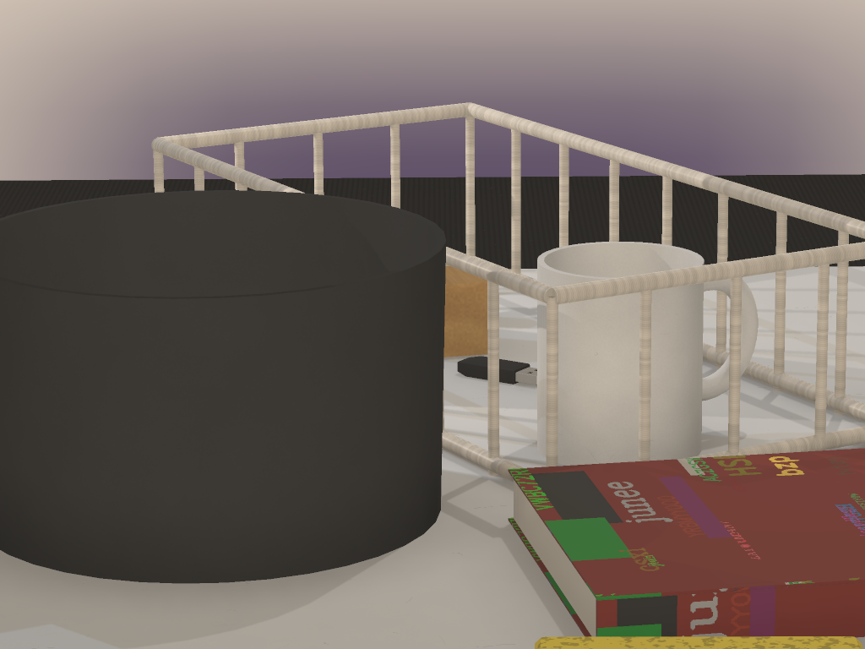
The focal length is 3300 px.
**Question:** how about the plug seen at column 507, row 370, is it farther than 4 m from the camera
Answer yes or no.
**Answer:** No

**Question:** i need the depth for the pot seen at column 219, row 384
Report lengths in m.
**Answer:** 1.26 m

**Question:** Nearer to camera: the mug seen at column 615, row 355, or the spot at column 307, row 183?
**Answer:** The mug seen at column 615, row 355

**Question:** Can you tell how far the spot at column 668, row 569 is from the camera in m?
**Answer:** 1.23 m

**Question:** Tell me the distance between the camera and the spot at column 403, row 461. Report lengths in m.
**Answer:** 1.32 m

